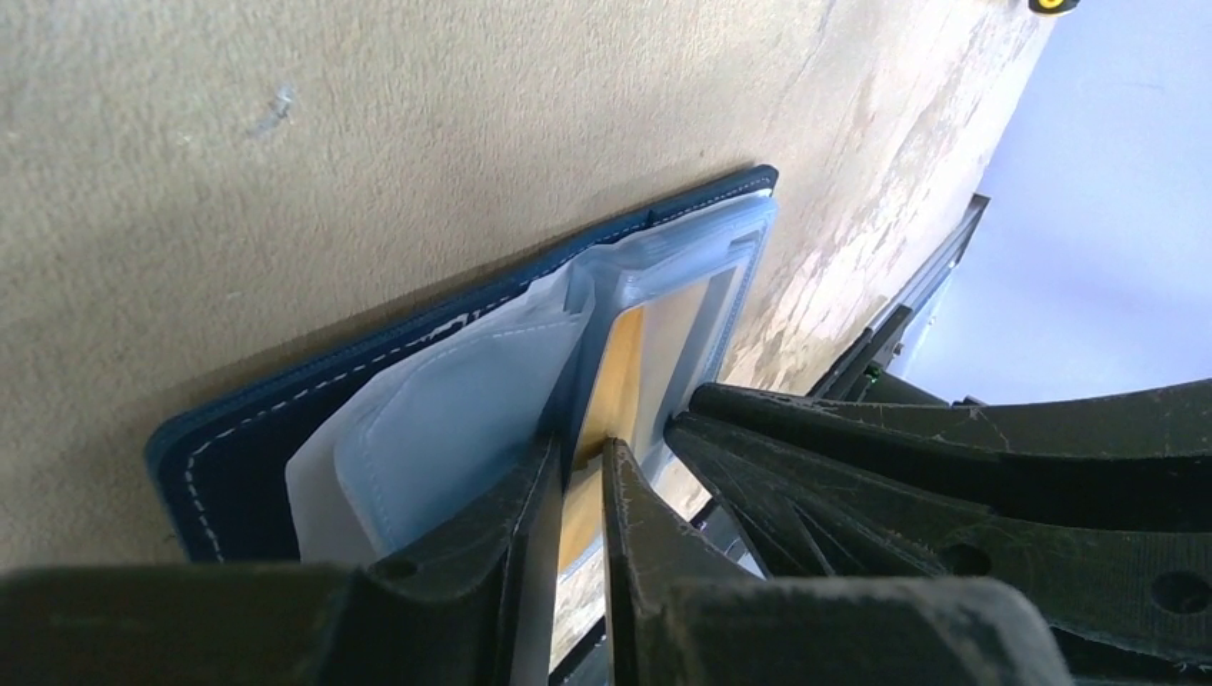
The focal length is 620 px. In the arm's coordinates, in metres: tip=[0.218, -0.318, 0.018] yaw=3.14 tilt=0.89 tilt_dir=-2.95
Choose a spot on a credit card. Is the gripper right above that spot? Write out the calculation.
Credit card: pixel (618, 375)
Going straight down, the gripper lands at: (582, 449)
Error right in the picture ≈ 0.009 m
Error up in the picture ≈ 0.019 m
Picture right, in the arm's axes = (cos(yaw), sin(yaw)) = (cos(3.14), sin(3.14)) = (-1.000, 0.002)
Picture up, in the arm's axes = (-sin(yaw), cos(yaw)) = (-0.002, -1.000)
Move = error right × picture right + error up × picture up = 0.009 × (-1.000, 0.002) + 0.019 × (-0.002, -1.000) = (-0.009, -0.019) m
Target = tip + move = (0.218, -0.318) + (-0.009, -0.019) = (0.209, -0.337) m
Length of the move = √((-0.009)² + (-0.019)²) = 0.021 m
Lined up (within 0.02 m)? 0.021 ≥ 0.02, so no
